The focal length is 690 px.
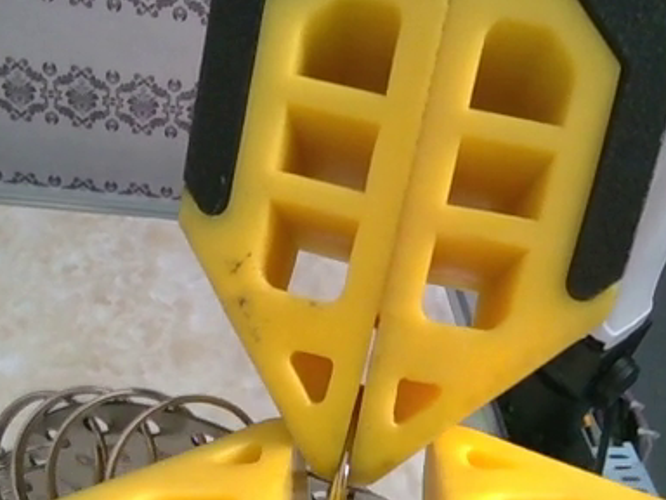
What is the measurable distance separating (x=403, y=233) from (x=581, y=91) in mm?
25

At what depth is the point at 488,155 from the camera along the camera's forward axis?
0.077 meters

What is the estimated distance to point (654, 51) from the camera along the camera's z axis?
0.070m

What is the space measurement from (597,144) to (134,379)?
51.4 cm

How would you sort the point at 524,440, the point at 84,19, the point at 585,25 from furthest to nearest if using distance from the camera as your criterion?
the point at 84,19 > the point at 524,440 > the point at 585,25

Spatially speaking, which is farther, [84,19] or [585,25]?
[84,19]

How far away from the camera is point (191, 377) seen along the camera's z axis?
55.2cm

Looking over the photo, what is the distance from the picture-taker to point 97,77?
2.231ft

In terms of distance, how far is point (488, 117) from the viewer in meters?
0.074

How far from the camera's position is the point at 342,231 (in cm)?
8.3

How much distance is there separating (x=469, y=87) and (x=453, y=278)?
0.086ft

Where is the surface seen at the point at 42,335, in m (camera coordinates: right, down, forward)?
(-0.230, 0.067, 0.554)

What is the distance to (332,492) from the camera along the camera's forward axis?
87 millimetres

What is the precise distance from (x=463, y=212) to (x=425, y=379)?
0.020 metres

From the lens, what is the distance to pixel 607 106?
7.2 centimetres

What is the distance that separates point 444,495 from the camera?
7.4 cm

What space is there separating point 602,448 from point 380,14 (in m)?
0.489

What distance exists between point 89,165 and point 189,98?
140 mm

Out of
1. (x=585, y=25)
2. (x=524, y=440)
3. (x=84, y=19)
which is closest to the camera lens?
(x=585, y=25)

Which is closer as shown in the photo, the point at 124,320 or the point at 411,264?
the point at 411,264

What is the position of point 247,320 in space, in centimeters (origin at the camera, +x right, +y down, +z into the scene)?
(-1.0, 0.8, 8.1)

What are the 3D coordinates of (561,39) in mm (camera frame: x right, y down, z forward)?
(25, -23, 71)

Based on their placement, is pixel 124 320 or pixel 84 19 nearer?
pixel 124 320
